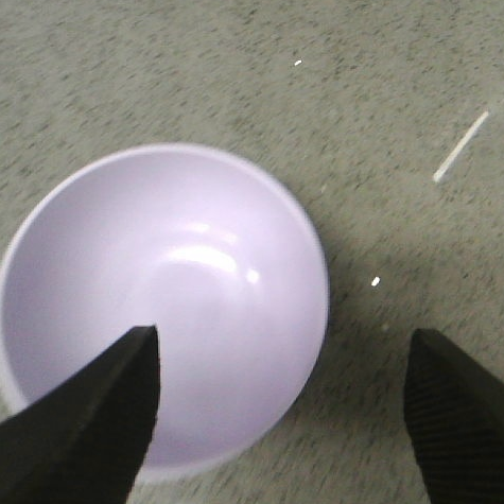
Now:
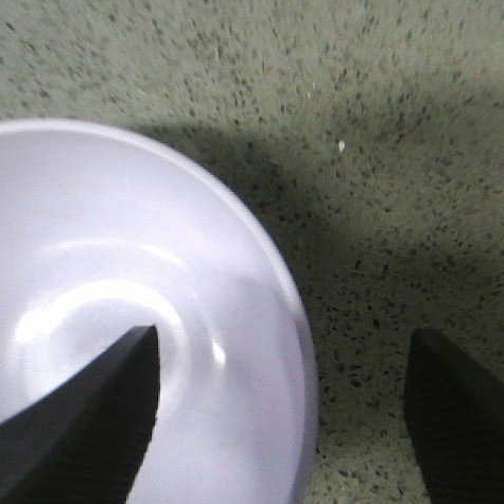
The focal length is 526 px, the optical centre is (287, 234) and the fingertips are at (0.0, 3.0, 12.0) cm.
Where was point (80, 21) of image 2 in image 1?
[164, 104]
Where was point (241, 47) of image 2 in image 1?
[264, 127]
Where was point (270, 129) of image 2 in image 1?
[281, 175]
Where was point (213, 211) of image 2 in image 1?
[265, 201]
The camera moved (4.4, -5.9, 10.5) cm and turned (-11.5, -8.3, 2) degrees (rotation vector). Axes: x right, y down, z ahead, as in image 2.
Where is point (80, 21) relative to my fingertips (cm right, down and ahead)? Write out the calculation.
Same point in image 1: (164, 104)
Lens distortion: small
Corrected for the turn = (164, 104) rotated by (11.5, 8.3, -2) degrees = (230, -7)
Shift in x = 230 - 80 = 150 px
Pixels from centre = 230 - 287 = -57 px
Depth = (focal length × move right - pixels from centre × move ahead) / shift = (526 × 4.4 - (-57) × 10.5) / 150 = (2314.4 - (-598.5)) / 150 = 2912.9 / 150 = 19.4 cm
Right of the camera = (x - centre x) × depth / focal length = (80 - 287) × 19.4 / 526 = -7.6 cm
Down from the camera = (y - centre y) × depth / focal length = (21 - 234) × 19.4 / 526 = -7.9 cm
Offset = (right, down, depth) - fingertips = (-7.6, -7.9, 19.4) - (0.0, 3.0, 12.0) = (-7.6, -10.9, 7.4) cm
Between the fingers? no
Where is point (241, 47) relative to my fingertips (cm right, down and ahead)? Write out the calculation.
Same point in image 1: (264, 127)
Lens distortion: small
Corrected for the turn = (264, 127) rotated by (11.5, 8.3, -2) degrees = (336, 10)
Shift in x = 336 - 241 = 95 px
Pixels from centre = 336 - 287 = 49 px
Depth = (focal length × move right - pixels from centre × move ahead) / shift = (526 × 4.4 - 49 × 10.5) / 95 = (2314.4 - 514.5) / 95 = 1799.9 / 95 = 18.9 cm
Right of the camera = (x - centre x) × depth / focal length = (241 - 287) × 18.9 / 526 = -1.7 cm
Down from the camera = (y - centre y) × depth / focal length = (47 - 234) × 18.9 / 526 = -6.7 cm
Offset = (right, down, depth) - fingertips = (-1.7, -6.7, 18.9) - (0.0, 3.0, 12.0) = (-1.7, -9.7, 6.9) cm
Between the fingers? no
